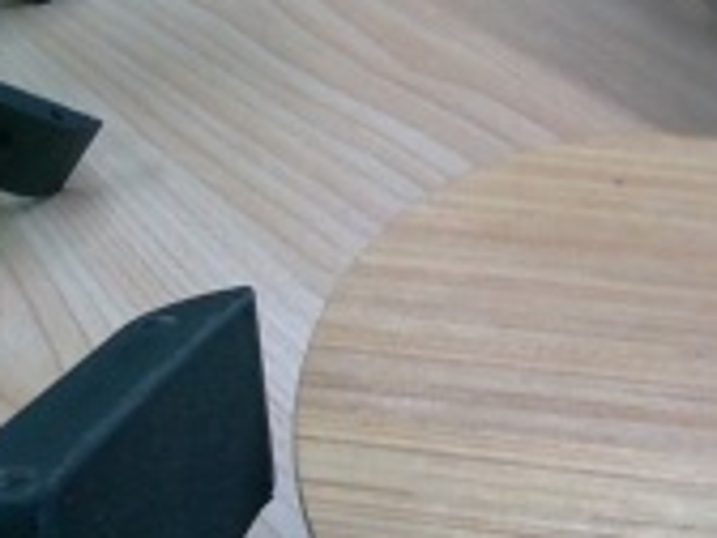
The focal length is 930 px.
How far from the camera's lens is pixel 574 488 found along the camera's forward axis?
0.074 metres

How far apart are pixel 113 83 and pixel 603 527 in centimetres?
23.5

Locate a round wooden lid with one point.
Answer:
(676, 454)

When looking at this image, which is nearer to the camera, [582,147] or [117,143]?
[582,147]

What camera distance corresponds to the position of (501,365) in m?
0.083

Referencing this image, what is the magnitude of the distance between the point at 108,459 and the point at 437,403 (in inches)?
1.04

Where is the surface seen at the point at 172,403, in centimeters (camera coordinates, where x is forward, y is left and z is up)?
(8.2, 1.5, -1.1)

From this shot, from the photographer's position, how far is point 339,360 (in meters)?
0.087

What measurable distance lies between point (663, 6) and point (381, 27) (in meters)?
0.085

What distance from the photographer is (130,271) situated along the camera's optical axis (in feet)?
0.737

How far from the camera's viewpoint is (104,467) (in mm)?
72

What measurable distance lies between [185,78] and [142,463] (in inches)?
8.30

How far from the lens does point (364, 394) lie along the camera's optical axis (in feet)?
0.276

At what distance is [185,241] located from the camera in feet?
0.754

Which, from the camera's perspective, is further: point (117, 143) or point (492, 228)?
point (117, 143)

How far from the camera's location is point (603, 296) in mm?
86

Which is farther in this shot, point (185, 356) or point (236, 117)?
point (236, 117)

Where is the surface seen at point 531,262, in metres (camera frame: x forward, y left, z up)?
(0.091, -0.017, 0.001)
